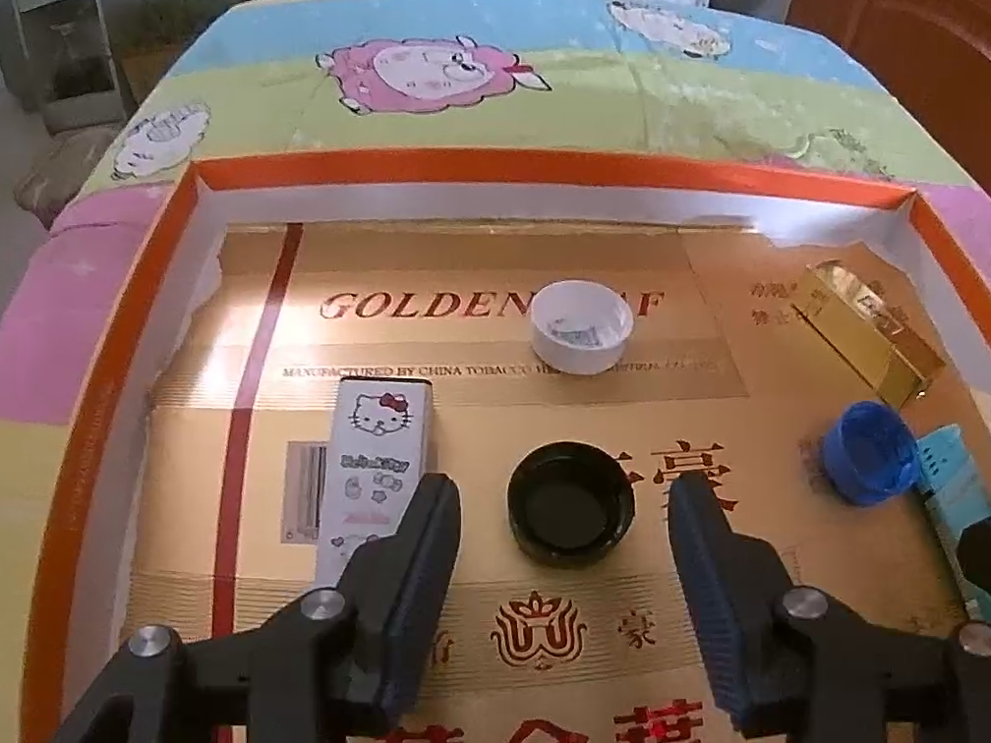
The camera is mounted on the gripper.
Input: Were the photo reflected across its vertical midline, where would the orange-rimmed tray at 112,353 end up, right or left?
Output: right
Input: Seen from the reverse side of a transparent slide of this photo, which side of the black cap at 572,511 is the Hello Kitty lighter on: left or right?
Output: right
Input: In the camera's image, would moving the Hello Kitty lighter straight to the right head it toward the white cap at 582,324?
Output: yes
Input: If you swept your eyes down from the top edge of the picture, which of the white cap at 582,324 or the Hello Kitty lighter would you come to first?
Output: the white cap
